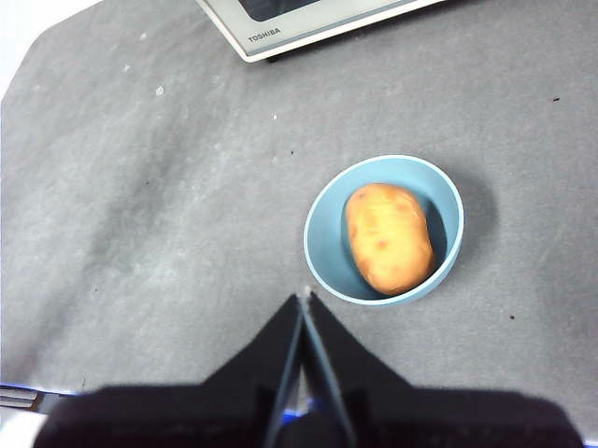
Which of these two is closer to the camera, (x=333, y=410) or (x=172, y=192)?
(x=333, y=410)

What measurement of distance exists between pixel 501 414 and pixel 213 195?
0.450m

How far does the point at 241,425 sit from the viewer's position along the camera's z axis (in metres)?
0.053

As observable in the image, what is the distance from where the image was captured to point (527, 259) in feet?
0.997

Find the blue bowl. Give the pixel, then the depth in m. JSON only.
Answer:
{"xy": [326, 245], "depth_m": 0.343}

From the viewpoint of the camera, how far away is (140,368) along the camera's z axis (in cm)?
42.0

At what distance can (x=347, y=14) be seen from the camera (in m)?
0.442

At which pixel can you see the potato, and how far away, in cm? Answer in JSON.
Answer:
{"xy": [389, 239], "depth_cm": 29.6}

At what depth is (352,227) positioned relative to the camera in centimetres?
31.9

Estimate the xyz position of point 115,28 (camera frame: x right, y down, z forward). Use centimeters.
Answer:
(-36.2, -36.9, 80.3)

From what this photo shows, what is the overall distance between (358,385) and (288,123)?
42.3cm

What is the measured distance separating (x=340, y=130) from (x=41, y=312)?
1.415 ft

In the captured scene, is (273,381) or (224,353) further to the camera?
(224,353)

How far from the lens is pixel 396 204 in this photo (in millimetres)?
306

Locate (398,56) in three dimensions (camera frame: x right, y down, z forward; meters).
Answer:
(0.097, -0.175, 0.444)

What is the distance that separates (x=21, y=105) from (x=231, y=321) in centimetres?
75.3

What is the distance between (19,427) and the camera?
460mm

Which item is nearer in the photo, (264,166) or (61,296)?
(264,166)

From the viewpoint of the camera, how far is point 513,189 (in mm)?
330
